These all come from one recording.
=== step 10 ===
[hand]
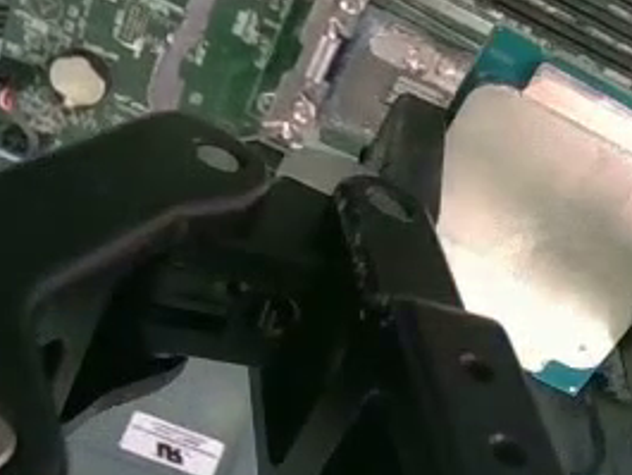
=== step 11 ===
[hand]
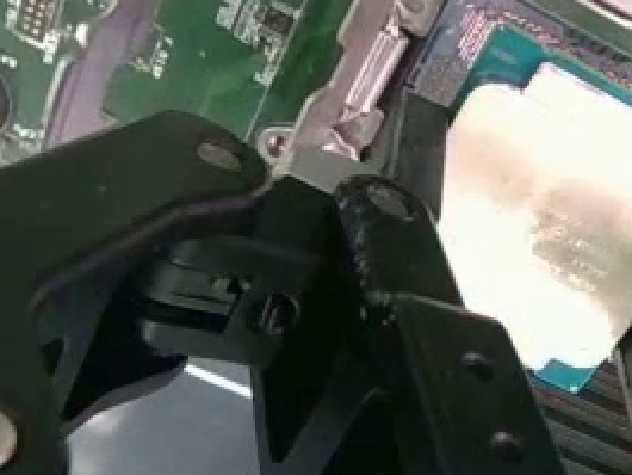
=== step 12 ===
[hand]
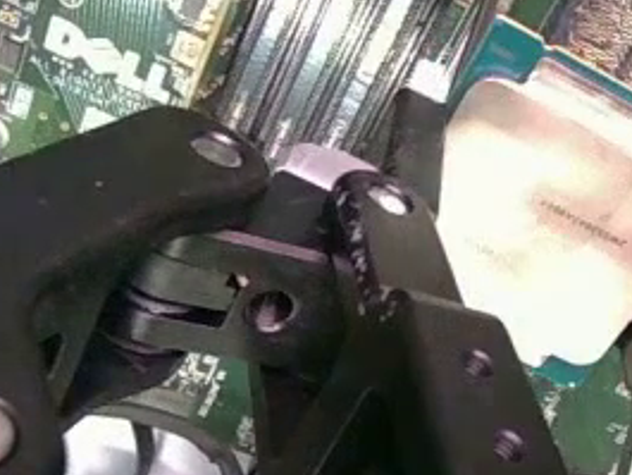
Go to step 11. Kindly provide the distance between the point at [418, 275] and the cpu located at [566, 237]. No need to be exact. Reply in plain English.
Around 5 centimeters.
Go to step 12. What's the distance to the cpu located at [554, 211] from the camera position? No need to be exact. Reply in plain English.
Close to 14 centimeters.
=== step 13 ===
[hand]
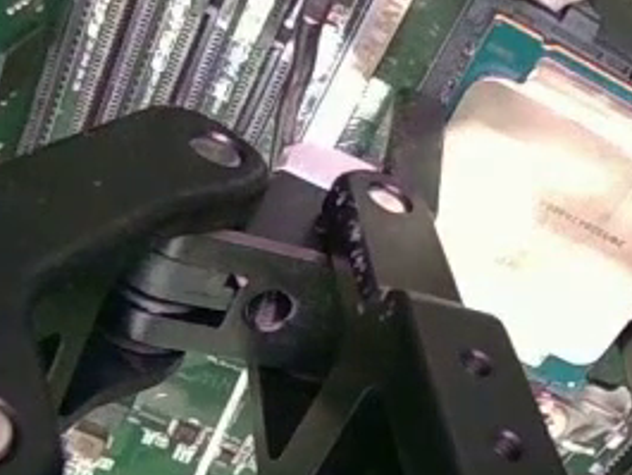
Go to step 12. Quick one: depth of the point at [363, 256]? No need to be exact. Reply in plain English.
Depth: 10 centimeters.
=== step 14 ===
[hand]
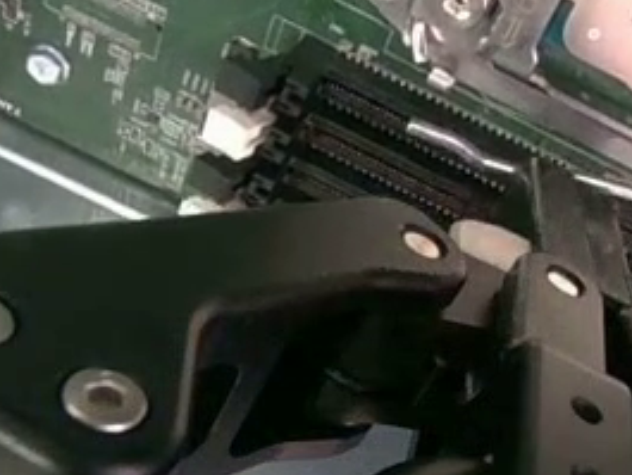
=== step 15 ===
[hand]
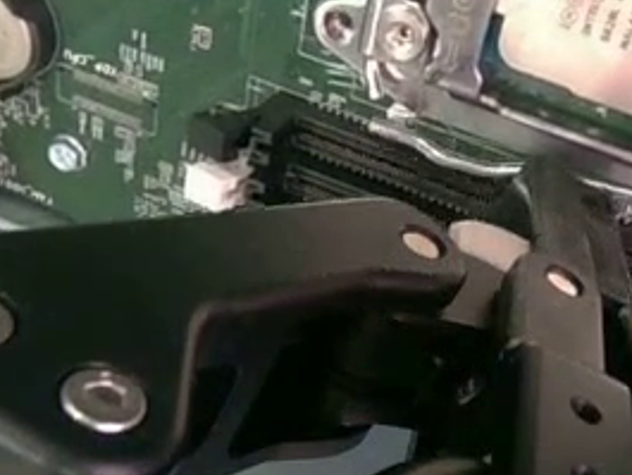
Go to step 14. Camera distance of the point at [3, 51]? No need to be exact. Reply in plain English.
Looks like 19 centimeters.
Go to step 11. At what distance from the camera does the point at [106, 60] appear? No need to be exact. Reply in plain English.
Looks like 14 centimeters.
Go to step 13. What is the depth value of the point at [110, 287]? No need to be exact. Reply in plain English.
10 centimeters.
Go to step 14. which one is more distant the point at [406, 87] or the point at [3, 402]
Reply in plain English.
the point at [406, 87]
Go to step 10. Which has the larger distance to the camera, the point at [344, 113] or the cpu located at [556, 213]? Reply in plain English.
It would be the point at [344, 113].
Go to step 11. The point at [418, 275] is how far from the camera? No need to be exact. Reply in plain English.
About 10 centimeters.
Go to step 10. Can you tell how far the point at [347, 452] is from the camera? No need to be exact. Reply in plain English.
It's 9 centimeters away.
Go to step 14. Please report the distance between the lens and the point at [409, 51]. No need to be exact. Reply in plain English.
It's about 16 centimeters away.
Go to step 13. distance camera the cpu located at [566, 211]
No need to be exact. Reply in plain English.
The depth is 14 centimeters.
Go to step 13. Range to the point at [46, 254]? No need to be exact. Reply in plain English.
The camera is 8 centimeters from the point at [46, 254].
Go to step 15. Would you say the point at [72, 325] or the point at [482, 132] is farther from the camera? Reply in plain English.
That would be the point at [482, 132].
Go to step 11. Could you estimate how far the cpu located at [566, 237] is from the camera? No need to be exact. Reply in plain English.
The depth is 14 centimeters.
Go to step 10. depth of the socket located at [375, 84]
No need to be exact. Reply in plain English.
35 centimeters, roughly.
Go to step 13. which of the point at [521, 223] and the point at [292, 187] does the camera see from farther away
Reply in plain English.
The point at [521, 223] sits farther back.
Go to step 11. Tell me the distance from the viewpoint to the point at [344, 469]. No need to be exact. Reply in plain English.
It's 9 centimeters away.
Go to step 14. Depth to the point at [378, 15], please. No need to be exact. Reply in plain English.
That's 16 centimeters.
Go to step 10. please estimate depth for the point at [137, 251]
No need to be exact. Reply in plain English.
Approximately 9 centimeters.
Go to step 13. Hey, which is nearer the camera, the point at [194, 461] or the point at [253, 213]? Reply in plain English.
Closer: the point at [253, 213]
